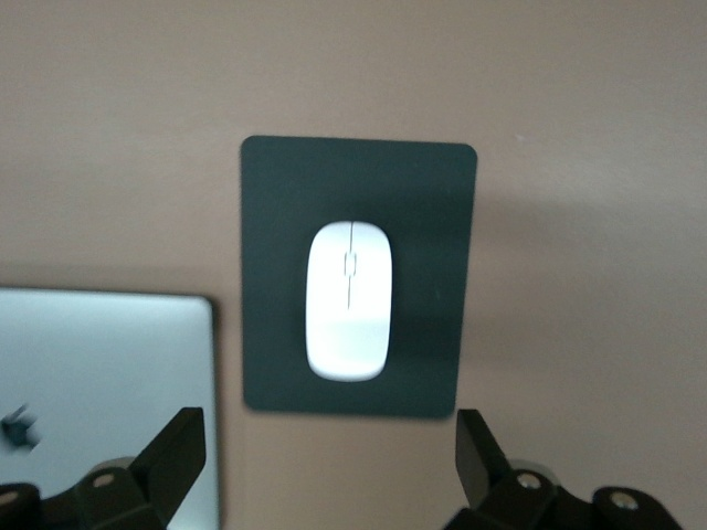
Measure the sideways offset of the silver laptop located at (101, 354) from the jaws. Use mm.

Left by 178 millimetres.

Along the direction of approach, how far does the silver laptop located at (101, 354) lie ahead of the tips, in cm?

~14.7 centimetres.

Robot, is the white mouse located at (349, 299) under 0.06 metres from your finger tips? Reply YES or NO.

NO.

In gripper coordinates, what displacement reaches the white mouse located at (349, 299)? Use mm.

Right by 5 millimetres; up by 30 millimetres; forward by 133 millimetres.

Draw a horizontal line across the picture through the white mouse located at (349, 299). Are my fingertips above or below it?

Below.

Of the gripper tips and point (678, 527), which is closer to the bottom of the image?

Point (678, 527).

